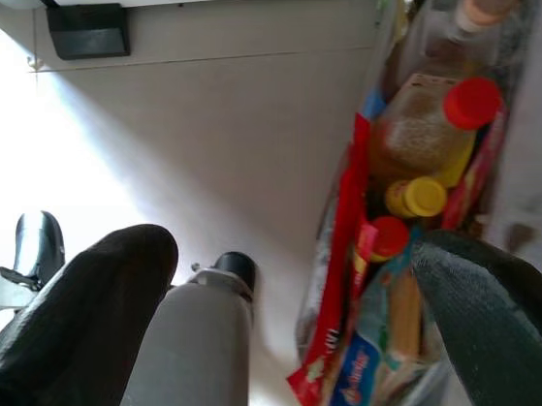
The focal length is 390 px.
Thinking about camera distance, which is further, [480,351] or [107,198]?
[107,198]

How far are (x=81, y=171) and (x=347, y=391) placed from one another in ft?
1.67

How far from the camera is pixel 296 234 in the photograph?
0.62 metres

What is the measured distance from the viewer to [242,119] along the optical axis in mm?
623

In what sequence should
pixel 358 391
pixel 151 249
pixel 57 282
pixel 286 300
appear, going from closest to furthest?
pixel 57 282 → pixel 151 249 → pixel 358 391 → pixel 286 300

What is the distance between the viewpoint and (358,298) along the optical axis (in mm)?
347

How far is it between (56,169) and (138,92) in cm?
18.0

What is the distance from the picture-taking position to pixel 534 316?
0.211 ft

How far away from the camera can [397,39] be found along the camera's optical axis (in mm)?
401

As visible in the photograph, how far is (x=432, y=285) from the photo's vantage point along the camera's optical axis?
0.308 feet

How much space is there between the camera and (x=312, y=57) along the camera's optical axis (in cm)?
62.6

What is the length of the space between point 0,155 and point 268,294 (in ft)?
1.59

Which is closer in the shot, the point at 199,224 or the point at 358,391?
the point at 358,391

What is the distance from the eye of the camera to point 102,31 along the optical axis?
0.59m

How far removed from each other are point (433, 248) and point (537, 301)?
0.090 feet

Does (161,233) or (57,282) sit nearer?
(57,282)

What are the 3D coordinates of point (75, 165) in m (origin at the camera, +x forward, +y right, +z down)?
(0.621, -0.314, -0.060)

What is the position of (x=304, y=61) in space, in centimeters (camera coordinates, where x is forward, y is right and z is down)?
(62.6, 5.4, -22.5)

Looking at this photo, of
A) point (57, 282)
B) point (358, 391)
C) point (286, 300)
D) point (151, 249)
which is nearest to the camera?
point (57, 282)

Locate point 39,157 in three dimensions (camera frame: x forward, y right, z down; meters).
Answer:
(0.622, -0.374, -0.073)

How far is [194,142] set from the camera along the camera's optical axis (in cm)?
62.2

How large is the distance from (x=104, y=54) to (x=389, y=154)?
49.1 centimetres

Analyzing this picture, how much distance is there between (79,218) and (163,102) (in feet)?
0.75
